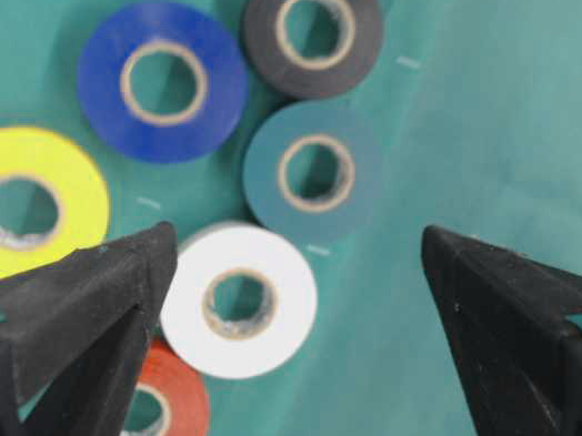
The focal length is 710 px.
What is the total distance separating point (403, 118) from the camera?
1.234 feet

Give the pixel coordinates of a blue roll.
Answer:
[160,79]

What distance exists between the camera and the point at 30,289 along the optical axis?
0.099m

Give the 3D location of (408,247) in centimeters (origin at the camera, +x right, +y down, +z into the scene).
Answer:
(6.6, 1.7, 39.6)

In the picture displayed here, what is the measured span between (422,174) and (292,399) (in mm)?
145

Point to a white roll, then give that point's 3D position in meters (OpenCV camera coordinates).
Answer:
(240,298), at (-0.026, 0.043, 0.371)

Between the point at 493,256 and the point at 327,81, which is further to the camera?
the point at 327,81

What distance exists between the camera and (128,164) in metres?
0.349

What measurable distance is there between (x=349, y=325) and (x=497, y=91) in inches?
6.05

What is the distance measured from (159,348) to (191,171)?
9.0 centimetres

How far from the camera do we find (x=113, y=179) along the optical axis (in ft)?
1.143

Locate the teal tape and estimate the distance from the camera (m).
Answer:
(312, 173), 0.367 m

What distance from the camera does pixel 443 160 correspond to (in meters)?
0.390

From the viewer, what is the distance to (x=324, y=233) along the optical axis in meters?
0.356

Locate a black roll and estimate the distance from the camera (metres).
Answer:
(312,26), 0.355 metres

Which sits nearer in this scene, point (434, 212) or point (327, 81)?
point (327, 81)

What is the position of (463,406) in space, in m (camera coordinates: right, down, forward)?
(0.104, 0.114, 0.426)

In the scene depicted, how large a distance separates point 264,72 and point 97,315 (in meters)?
0.243

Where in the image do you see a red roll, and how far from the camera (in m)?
(158, 404), 0.372 m

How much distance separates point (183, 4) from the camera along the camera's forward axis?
32.3 cm

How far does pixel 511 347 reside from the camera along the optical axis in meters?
0.105

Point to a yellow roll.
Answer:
[22,203]

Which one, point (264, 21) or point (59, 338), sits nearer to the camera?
point (59, 338)
